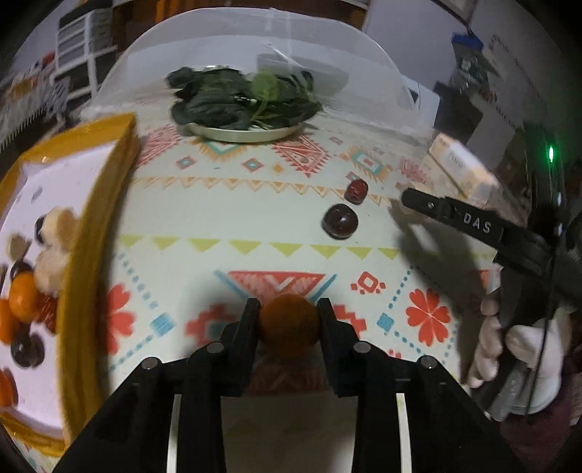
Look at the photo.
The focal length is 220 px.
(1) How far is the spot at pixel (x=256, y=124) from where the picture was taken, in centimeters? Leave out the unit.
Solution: 23.7
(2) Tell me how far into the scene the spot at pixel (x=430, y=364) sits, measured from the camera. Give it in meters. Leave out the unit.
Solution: 0.061
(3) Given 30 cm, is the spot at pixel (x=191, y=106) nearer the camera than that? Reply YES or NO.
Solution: YES
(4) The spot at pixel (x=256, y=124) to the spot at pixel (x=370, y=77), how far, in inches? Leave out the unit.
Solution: 11.2
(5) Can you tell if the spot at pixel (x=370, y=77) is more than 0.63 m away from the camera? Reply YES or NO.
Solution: NO
